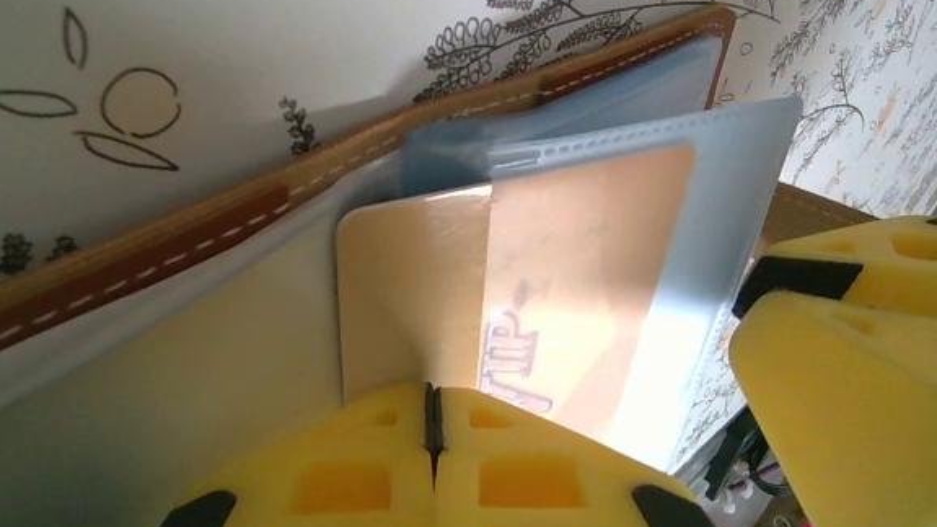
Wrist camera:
The arm's lateral step to align the jaws with the beige credit card located at (546, 283) is 0.017 meters to the right.
Looking down the gripper's axis, the fingertips are behind the beige credit card located at (546, 283) by 0.011 meters.
To point straight at the beige credit card located at (546, 283), the robot's hand shifts in its camera picture up.
